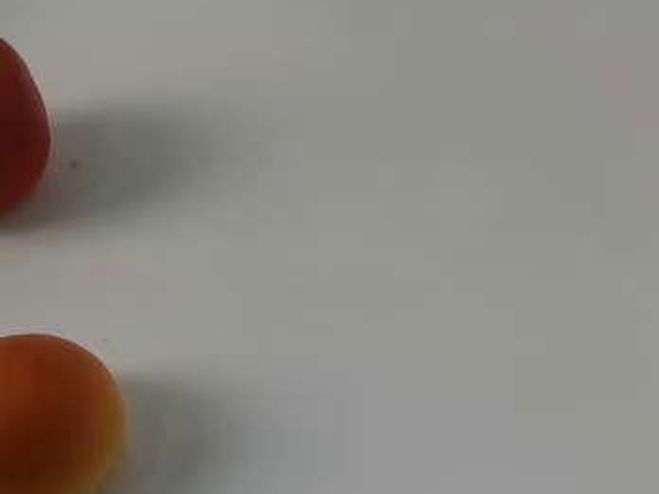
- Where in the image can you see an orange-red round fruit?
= (23,426)
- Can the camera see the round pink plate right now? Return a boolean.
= false
